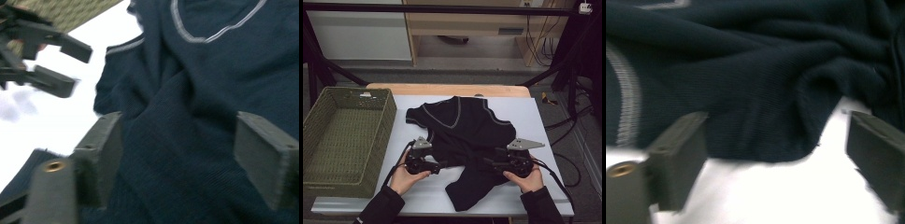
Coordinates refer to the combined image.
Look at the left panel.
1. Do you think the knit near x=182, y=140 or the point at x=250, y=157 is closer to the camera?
the point at x=250, y=157
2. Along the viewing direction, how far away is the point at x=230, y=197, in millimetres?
~158 mm
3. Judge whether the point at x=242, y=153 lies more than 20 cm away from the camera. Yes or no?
no
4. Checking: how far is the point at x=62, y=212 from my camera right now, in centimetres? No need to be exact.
~5 cm
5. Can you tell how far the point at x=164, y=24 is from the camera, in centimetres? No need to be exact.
~31 cm
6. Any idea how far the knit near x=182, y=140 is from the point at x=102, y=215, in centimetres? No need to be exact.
~9 cm
